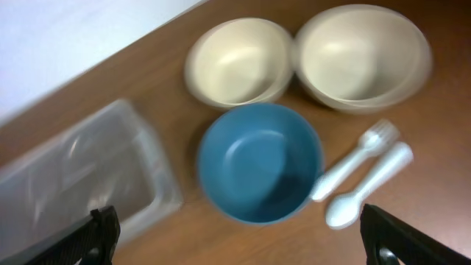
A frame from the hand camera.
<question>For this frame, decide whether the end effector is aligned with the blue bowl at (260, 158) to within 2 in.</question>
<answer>no</answer>
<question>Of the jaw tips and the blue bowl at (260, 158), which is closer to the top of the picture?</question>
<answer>the blue bowl at (260, 158)</answer>
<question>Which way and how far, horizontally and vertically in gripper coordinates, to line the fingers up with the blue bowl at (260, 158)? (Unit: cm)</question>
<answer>4 cm to the right and 13 cm down</answer>
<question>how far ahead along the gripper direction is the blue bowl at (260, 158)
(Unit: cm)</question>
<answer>26 cm</answer>
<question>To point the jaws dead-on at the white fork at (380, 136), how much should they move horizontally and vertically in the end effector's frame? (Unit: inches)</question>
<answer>9 in to the right and 3 in down</answer>
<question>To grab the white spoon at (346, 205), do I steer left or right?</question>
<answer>right</answer>
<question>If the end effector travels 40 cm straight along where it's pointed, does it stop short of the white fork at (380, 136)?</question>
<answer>no</answer>
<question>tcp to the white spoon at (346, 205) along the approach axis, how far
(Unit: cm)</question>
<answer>19 cm</answer>
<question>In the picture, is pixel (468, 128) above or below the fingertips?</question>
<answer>above</answer>
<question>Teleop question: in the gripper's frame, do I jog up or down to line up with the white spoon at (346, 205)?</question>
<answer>down</answer>
